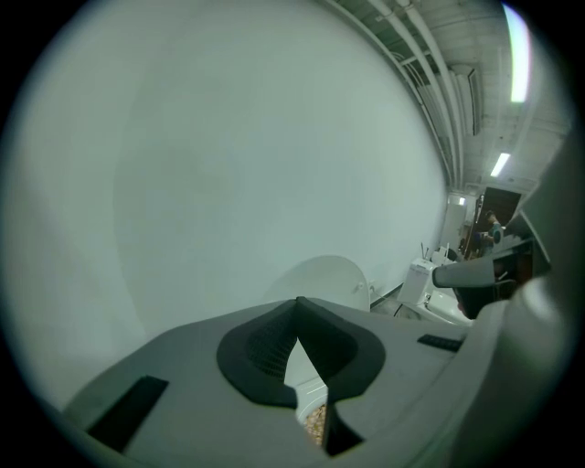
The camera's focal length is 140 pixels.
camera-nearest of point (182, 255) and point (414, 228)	point (182, 255)
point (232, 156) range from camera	387 mm
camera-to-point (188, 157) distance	325 mm
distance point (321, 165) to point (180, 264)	655 mm
